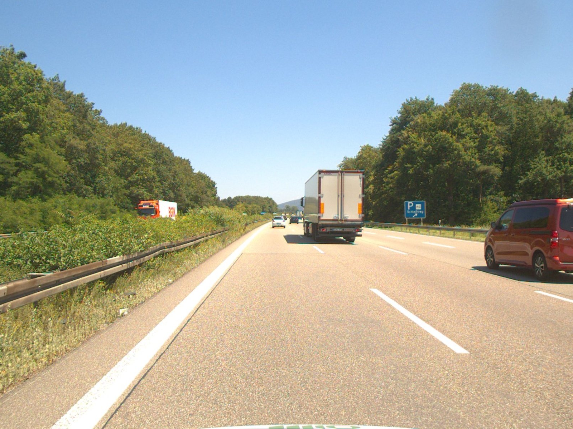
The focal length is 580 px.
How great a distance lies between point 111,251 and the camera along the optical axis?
1134 centimetres

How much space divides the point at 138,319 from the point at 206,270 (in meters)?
7.43

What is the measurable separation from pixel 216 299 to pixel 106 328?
112 inches

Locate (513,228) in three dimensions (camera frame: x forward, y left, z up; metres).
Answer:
(16.40, -6.42, -0.38)

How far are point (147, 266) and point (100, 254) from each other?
3.73 metres

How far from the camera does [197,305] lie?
9.88 m

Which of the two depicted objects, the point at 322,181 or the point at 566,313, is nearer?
the point at 566,313

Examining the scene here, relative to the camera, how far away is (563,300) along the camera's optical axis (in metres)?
10.8

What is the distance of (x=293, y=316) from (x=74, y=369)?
3.78m

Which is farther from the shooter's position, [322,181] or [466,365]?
[322,181]

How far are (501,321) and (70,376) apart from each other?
19.9 ft

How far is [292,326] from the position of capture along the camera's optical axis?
8.02 meters

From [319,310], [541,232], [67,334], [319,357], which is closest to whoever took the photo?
[319,357]

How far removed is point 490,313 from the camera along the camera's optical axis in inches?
365

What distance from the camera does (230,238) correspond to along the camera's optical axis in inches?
1374

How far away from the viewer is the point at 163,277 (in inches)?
518

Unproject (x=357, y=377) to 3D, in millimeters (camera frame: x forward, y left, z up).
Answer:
(5588, -690, -1500)

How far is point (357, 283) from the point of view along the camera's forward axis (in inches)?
523

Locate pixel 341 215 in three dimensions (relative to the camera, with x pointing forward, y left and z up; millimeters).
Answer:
(31388, -2969, -66)

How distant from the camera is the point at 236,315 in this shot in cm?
898

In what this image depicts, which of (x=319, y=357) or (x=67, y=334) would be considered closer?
(x=319, y=357)

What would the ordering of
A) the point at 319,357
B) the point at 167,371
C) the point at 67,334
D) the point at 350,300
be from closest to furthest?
the point at 167,371
the point at 319,357
the point at 67,334
the point at 350,300

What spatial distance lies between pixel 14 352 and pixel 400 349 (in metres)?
4.11
